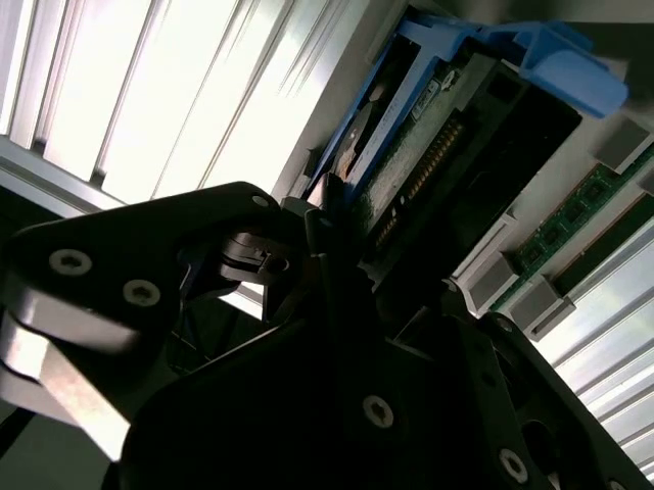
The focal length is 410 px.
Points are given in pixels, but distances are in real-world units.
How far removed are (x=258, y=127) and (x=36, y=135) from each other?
0.14m

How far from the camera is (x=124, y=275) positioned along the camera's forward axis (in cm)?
7.2

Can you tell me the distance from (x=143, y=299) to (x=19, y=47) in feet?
0.80

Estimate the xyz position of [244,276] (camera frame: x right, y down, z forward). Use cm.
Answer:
(-2.3, 0.9, 11.6)

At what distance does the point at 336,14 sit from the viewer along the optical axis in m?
0.21

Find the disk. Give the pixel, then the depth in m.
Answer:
(438, 153), 0.101 m

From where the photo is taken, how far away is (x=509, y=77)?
0.284ft

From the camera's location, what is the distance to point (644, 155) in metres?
0.20

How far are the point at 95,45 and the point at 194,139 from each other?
71 mm

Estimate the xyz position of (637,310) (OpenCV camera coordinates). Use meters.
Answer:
(0.218, 0.048, 0.280)

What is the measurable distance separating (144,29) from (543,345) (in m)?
0.34

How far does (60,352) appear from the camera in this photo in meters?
0.07

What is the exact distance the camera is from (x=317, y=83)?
0.22 m

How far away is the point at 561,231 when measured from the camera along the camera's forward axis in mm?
234

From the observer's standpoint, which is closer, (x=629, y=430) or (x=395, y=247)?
(x=395, y=247)

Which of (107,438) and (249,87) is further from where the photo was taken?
(249,87)

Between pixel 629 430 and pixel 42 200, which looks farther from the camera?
pixel 629 430

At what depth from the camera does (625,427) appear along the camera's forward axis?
33.6 cm
